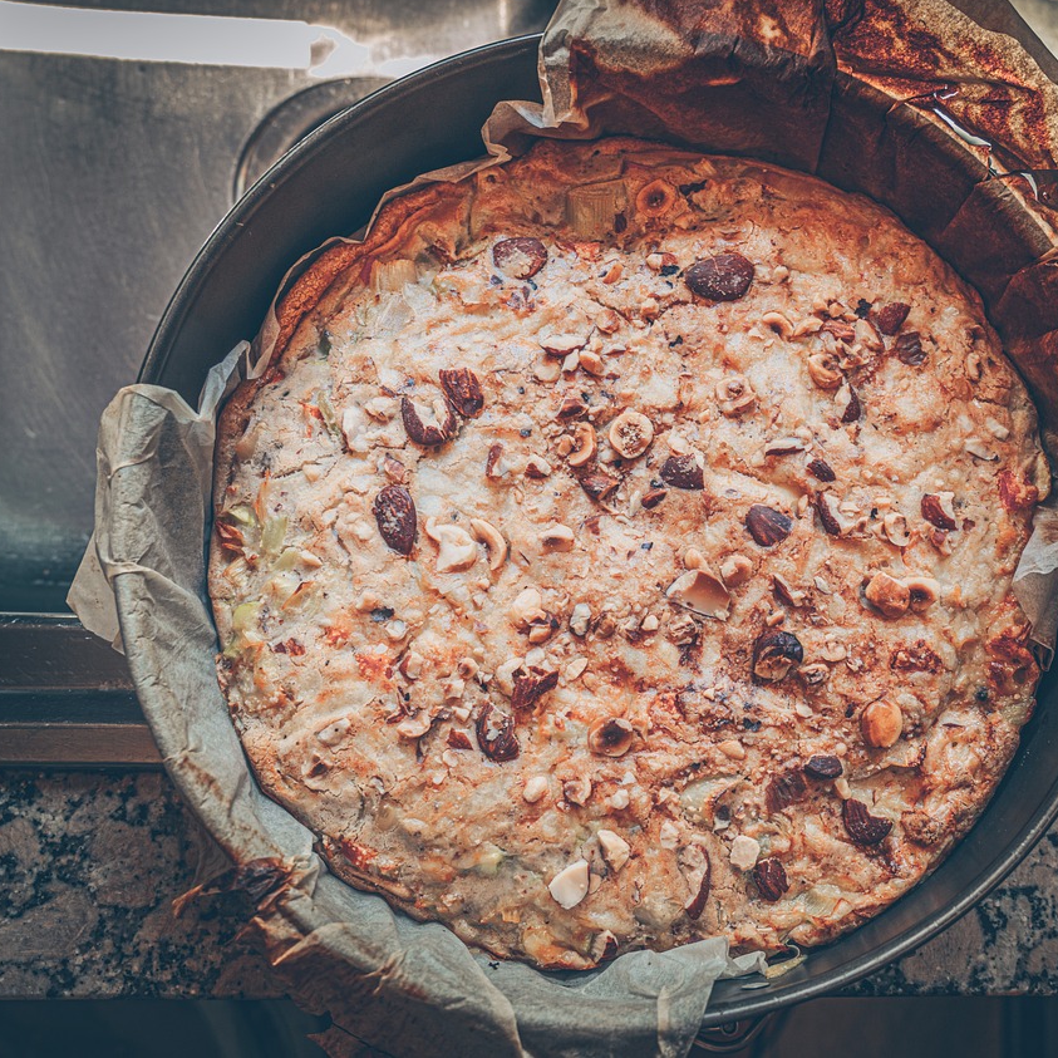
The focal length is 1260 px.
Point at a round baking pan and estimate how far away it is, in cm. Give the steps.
Location: (446, 139)
Edge pixels: (285, 156), (1033, 838)
Apparent span = √((1033 − 285)² + (838 − 156)²) = 1012 px
Physical span ≈ 28.4 cm
Depth = focal length × physical span / apparent span = 1260 × 28.4 / 1012 = 35.4 cm
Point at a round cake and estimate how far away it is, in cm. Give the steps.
Location: (628, 557)
Edge pixels: (210, 557), (1019, 551)
Apparent span = √((1019 − 210)² + (557 − 551)²) = 809 px
Physical span ≈ 23.3 cm
Depth = focal length × physical span / apparent span = 1260 × 23.3 / 809 = 36.3 cm
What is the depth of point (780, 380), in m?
0.369
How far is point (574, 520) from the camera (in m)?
0.361
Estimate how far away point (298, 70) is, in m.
0.470
